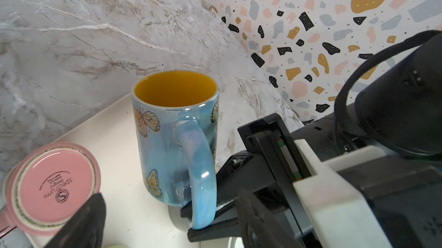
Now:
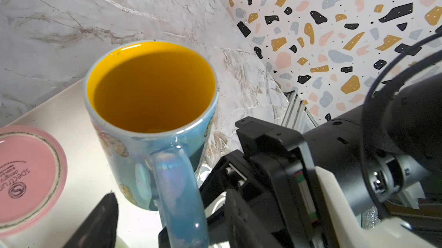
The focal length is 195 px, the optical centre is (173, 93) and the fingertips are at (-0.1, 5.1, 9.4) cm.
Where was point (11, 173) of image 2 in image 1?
[58, 181]
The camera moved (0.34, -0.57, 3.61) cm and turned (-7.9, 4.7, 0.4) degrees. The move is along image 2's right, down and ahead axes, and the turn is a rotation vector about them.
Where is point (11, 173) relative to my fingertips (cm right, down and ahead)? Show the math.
In image 1: (58, 181)
Lens distortion: small
Corrected for the turn = (58, 181) rotated by (7.9, -4.7, -0.4) degrees = (43, 155)
Disparity in x = 43 − 11 = 32 px
Pixels from centre = 43 − 173 = -130 px
Depth = (focal length × move right − pixels from centre × move ahead) / disparity = (195 × 0.34 − (-130) × 3.61) / 32 = (66.3 − (-469.3)) / 32 = 535.6 / 32 = 16.7 cm
Right of the camera ≈ -13.9 cm
Down from the camera ≈ 6.4 cm
From the fingertips = (right, down, depth) − fingertips = (-13.9, 6.4, 16.7) − (-0.1, 5.1, 9.4) = (-13.8, 1.3, 7.3) cm
Between the fingers? no
